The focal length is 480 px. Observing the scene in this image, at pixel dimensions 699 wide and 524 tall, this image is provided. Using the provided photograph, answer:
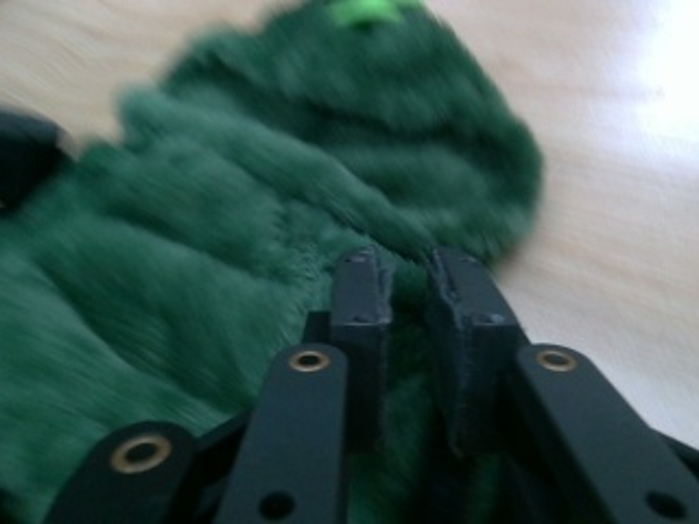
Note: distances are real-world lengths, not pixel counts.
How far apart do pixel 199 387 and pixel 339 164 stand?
6.1 centimetres

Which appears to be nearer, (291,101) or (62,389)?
(62,389)

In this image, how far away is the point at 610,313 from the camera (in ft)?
0.382

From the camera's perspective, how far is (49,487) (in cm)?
8.6

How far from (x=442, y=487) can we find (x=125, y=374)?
0.213 ft

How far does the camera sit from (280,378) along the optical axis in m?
0.067

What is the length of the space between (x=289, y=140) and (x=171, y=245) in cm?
4.1

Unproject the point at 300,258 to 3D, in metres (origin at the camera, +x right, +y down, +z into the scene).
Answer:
(-0.010, -0.001, 0.103)

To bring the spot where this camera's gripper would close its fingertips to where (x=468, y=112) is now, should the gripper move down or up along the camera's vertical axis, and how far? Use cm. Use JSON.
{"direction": "up", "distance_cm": 4.6}

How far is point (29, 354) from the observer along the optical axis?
0.098 metres

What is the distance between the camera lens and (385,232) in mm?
108

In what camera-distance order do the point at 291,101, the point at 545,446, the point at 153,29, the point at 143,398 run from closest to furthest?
the point at 545,446 → the point at 143,398 → the point at 291,101 → the point at 153,29

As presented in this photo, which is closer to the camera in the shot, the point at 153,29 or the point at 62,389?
the point at 62,389

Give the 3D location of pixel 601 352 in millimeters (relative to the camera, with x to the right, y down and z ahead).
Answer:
(61, 22, 112)

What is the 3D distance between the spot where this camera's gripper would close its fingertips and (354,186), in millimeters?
27

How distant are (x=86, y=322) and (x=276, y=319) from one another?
0.044 meters

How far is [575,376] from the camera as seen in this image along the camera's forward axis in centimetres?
6.6

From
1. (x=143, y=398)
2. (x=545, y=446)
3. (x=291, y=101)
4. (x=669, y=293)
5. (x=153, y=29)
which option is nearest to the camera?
(x=545, y=446)

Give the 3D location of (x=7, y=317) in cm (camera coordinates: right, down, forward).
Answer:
(-7.2, 1.2, 10.3)

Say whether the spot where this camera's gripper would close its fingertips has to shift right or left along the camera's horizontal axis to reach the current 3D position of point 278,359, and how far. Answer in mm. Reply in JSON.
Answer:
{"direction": "left", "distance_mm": 23}

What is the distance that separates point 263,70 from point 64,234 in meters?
0.076

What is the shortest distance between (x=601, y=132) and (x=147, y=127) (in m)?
0.137

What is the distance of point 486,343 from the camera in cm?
7.5

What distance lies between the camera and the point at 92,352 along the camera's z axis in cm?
9.8

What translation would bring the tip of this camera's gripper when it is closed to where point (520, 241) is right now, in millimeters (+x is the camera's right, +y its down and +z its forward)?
(31, -12, 8)

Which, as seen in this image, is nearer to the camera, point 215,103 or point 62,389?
point 62,389

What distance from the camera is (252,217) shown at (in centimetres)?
10.8
